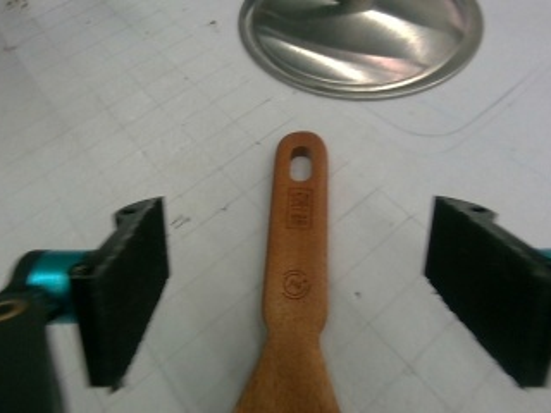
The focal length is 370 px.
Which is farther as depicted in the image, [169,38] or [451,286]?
[169,38]

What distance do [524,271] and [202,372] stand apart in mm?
112

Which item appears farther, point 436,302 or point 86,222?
point 86,222

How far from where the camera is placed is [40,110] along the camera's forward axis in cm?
21.0

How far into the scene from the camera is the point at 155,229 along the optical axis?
0.091 metres

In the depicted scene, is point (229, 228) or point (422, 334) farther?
point (229, 228)

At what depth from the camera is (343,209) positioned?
170 mm

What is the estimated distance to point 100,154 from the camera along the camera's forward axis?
192 mm

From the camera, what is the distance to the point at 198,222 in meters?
0.170

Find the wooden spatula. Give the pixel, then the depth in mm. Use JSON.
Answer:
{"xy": [295, 258], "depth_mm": 149}

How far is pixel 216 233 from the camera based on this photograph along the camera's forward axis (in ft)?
0.548

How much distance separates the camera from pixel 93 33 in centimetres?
24.5

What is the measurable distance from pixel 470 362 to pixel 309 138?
4.46 inches

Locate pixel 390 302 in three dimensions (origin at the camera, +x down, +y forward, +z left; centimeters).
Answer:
(3.8, 14.9, -4.5)

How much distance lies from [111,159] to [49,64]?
0.321 feet

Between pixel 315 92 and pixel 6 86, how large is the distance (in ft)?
0.624

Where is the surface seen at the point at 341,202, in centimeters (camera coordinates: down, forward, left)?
(-0.2, 17.2, -3.0)

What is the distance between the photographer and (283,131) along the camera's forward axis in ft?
0.638
